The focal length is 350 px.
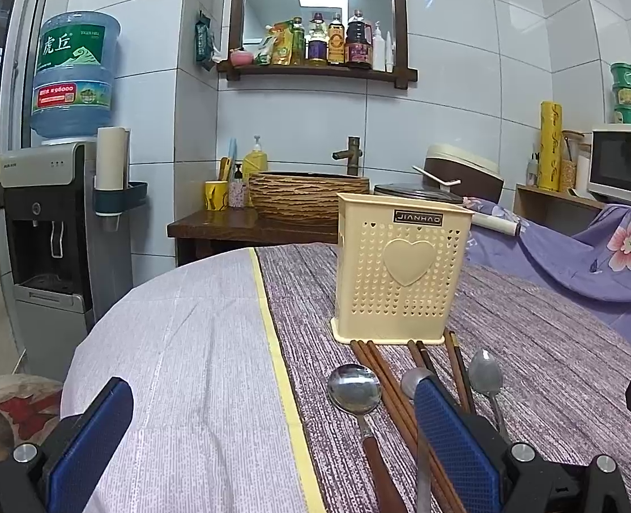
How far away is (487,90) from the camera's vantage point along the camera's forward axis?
122.7 centimetres

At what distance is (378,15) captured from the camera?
3.859 ft

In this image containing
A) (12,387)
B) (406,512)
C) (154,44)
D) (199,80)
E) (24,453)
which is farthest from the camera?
(199,80)

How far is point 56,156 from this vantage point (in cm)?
66.7

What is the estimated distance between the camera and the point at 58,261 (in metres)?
0.771

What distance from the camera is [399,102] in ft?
4.142

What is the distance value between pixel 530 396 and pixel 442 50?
1380mm

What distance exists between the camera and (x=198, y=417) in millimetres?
232

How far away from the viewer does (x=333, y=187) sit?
37.37 inches

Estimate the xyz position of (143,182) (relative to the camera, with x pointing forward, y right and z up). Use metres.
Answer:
(0.970, -0.524, 0.236)

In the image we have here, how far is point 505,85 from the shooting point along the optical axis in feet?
3.980

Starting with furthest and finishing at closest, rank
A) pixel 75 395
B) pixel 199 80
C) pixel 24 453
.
pixel 199 80, pixel 75 395, pixel 24 453

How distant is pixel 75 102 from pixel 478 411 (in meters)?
1.050

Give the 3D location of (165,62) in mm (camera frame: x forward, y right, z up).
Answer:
(871, -431, 600)

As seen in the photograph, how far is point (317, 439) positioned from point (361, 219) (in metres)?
0.201

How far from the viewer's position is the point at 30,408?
304mm

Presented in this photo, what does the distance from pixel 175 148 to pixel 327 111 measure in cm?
61.5

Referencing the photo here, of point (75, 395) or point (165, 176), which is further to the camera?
point (165, 176)

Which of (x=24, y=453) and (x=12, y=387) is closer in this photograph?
(x=24, y=453)

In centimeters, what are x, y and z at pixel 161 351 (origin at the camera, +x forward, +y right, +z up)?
(31.7, -15.4, -9.5)

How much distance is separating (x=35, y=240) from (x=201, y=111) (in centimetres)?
71.7

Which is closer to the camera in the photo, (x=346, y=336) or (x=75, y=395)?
(x=75, y=395)

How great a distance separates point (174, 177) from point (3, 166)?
1.768 feet
